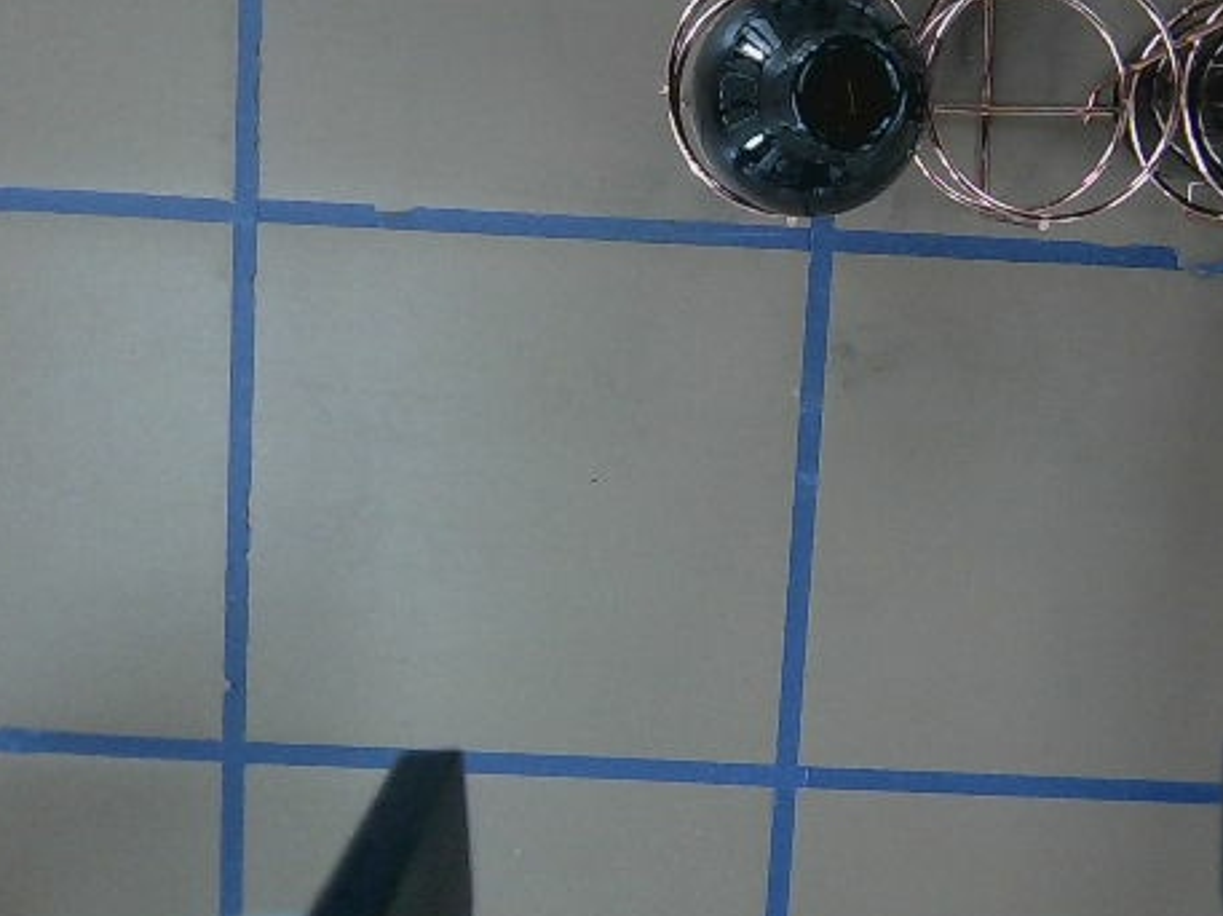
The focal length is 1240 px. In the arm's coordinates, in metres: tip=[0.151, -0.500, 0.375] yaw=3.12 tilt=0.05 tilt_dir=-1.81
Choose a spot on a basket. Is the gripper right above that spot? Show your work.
Basket: pixel (1037, 20)
Where the gripper would land: (766, 414)
Error right in the image: about 0.114 m
Error up in the image: about 0.164 m
Image right, in the arm's axes = (cos(yaw), sin(yaw)) = (cos(3.12), sin(3.12)) = (-1.000, 0.022)
Image up, in the arm's axes = (-sin(yaw), cos(yaw)) = (-0.022, -1.000)
Move = error right * image right + error up * image up = 0.114 * (-1.000, 0.022) + 0.164 * (-0.022, -1.000) = (-0.118, -0.161) m
New position = tip + move = (0.151, -0.500) + (-0.118, -0.161) = (0.033, -0.661) m
Distance to move = sqrt((-0.118)^2 + (-0.161)^2) = 0.200 m
Lined up (within 0.02 m)? 0.200 >= 0.02, so no
